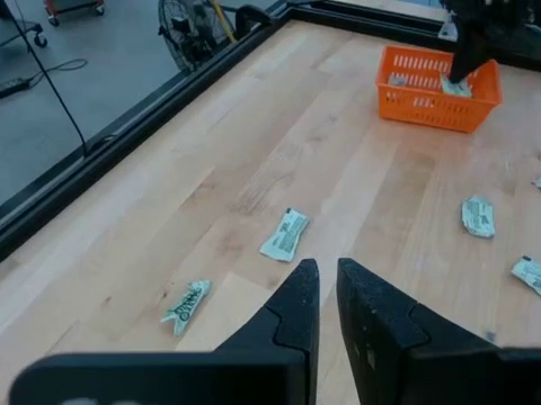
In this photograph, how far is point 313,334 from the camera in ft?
0.220

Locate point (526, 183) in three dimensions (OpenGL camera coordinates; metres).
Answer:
(0.299, 0.022, -0.407)

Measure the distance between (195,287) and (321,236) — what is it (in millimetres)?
133

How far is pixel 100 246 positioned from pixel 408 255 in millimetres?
308

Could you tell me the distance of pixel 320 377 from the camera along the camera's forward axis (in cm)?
28.2

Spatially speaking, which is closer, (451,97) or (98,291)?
(98,291)

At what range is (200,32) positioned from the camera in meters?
1.716

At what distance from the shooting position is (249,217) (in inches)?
15.44

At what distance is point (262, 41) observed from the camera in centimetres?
65.3

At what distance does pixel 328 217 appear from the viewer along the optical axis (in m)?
0.387

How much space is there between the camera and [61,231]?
0.392 meters

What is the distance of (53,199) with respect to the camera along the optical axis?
15.73 inches

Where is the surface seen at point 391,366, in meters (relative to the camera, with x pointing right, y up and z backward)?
(0.021, -0.029, -0.063)

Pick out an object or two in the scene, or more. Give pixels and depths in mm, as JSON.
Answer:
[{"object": "tray", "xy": [436, 96], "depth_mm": 430}]

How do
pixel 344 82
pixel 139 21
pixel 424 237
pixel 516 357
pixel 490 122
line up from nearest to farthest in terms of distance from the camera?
pixel 516 357
pixel 424 237
pixel 490 122
pixel 344 82
pixel 139 21

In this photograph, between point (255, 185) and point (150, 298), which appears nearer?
point (150, 298)

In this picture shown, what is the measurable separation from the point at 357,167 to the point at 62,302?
1.107ft

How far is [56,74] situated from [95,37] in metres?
0.499
